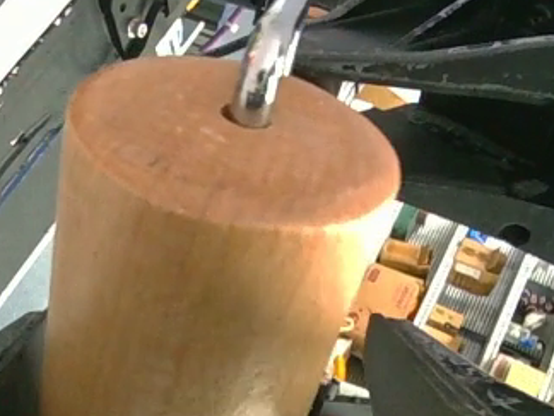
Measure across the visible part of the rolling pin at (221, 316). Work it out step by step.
Real size ≈ 3.7 cm
Opposite edges: (50, 301), (339, 327)
Apparent size = √((339 − 50)² + (327 − 301)²) = 290 px
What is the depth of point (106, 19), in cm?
46.1
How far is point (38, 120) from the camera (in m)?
0.445
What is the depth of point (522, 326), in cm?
416.5
